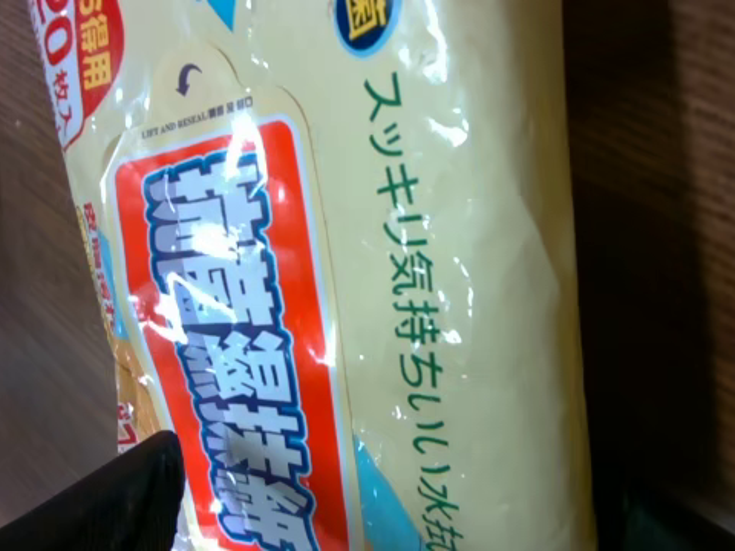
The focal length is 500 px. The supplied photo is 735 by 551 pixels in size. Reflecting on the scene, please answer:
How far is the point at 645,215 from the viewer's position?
80 mm

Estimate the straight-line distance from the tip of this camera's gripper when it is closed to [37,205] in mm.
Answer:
161

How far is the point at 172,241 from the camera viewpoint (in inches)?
3.35

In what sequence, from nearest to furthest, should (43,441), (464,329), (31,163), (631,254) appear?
1. (464,329)
2. (631,254)
3. (31,163)
4. (43,441)

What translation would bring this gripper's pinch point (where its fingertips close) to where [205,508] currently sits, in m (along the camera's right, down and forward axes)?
(-0.032, 0.012, 0.003)

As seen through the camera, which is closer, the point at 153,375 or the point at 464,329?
the point at 464,329

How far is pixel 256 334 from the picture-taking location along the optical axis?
0.260 ft

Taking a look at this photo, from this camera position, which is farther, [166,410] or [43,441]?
[43,441]

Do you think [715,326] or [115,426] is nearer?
[715,326]

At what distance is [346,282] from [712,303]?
5.9 cm

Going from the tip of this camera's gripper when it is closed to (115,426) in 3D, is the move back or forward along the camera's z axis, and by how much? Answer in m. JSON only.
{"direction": "forward", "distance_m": 0.092}

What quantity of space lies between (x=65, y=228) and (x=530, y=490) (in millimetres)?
175

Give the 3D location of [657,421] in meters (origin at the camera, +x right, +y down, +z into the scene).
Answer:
(0.051, 0.026, 0.086)

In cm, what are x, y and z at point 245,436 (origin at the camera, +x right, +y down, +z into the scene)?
(-2.1, 2.8, 8.6)

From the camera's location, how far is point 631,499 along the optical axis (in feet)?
0.224

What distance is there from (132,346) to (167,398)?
0.013m

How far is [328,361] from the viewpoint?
0.240 ft

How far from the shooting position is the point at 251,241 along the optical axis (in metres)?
0.076

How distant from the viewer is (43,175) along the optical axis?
174 mm

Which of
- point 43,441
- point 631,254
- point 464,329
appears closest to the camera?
point 464,329

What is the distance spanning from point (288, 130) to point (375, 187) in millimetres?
16

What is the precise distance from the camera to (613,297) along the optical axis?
8.6cm

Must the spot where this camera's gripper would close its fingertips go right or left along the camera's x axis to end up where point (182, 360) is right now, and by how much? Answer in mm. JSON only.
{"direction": "left", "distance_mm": 33}

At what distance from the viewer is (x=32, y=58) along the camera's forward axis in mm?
162

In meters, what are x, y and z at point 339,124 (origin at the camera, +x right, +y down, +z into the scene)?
(-0.004, -0.019, 0.064)

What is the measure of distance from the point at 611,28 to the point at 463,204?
1.79 inches

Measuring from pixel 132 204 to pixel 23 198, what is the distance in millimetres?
130
